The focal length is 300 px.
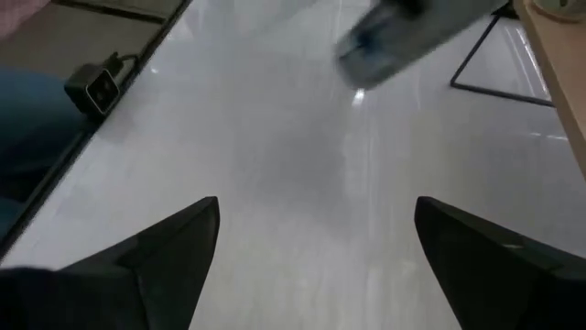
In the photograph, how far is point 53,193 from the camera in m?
0.320

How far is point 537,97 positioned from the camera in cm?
46.9

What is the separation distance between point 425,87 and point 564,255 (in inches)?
17.61

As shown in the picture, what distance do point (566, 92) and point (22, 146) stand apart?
0.676 metres

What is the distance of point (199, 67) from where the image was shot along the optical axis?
44.8cm

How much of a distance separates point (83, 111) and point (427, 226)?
39.7 centimetres

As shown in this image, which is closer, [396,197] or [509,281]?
[509,281]

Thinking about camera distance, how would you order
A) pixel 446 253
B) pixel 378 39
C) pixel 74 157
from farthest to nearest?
pixel 74 157 → pixel 378 39 → pixel 446 253

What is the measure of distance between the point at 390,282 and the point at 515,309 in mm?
248

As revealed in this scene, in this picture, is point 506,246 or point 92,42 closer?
point 506,246

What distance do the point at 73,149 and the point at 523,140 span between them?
23.34 inches

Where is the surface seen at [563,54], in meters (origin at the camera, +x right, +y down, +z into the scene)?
(0.256, -0.102, 0.276)

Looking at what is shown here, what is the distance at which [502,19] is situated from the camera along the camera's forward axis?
1.949 ft

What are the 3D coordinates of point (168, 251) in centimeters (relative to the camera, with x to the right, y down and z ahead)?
(-2.9, 2.1, 7.0)

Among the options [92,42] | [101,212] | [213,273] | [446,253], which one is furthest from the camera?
[92,42]

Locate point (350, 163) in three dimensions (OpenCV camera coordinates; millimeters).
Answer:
(75, 0, 372)

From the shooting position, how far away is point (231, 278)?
0.942ft

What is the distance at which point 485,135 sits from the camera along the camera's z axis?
1.364 feet

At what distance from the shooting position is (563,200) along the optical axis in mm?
366

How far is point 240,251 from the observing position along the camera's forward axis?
0.989 feet

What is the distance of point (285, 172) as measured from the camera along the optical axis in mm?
357

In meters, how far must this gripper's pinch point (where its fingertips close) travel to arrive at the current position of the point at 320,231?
0.219

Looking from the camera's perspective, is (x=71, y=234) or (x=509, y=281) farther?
(x=71, y=234)

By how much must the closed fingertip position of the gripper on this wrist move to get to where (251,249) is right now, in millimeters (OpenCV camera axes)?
(-51, 69, 194)

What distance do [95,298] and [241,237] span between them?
0.879 feet

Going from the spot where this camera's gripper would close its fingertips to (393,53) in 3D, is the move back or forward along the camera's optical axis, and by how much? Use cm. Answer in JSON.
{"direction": "forward", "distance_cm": 11.8}

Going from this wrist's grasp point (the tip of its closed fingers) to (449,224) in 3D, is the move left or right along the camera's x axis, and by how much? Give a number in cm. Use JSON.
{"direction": "right", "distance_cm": 3.8}
